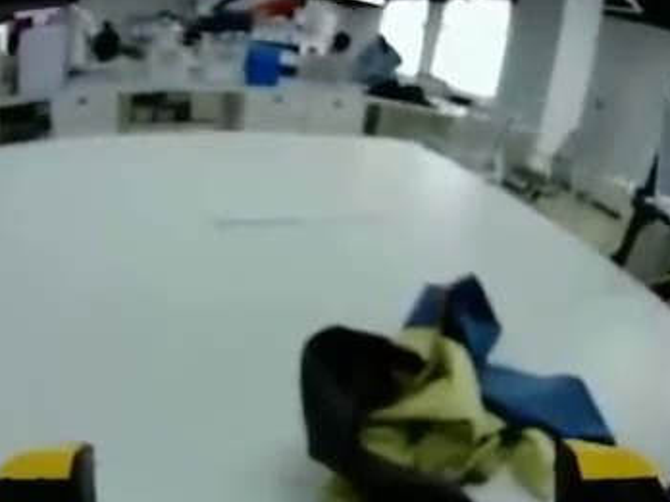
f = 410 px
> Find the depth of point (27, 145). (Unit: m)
0.847 m.
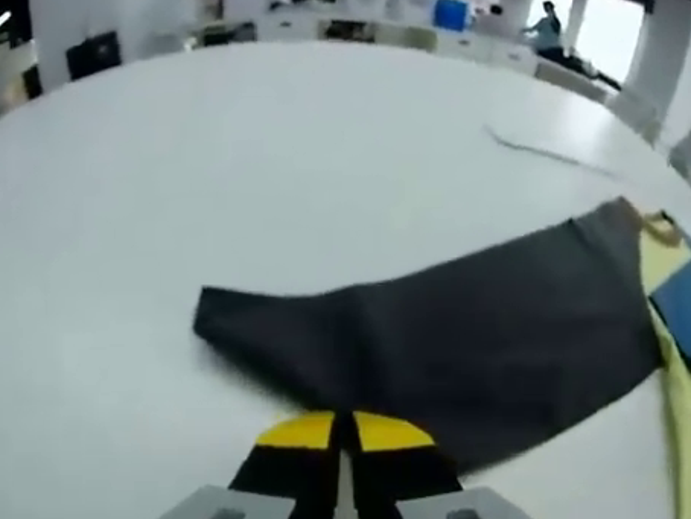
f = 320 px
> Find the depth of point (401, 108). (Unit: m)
0.364 m.
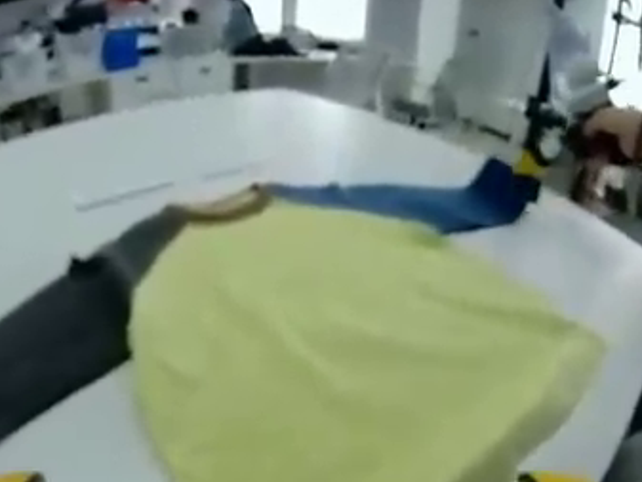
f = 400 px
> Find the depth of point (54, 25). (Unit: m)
4.421 m.
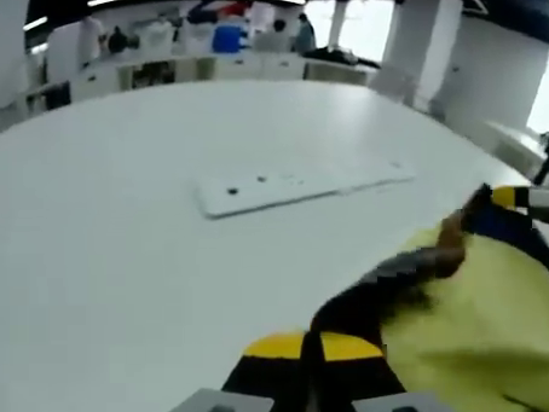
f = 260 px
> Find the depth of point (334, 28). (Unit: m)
4.535 m.
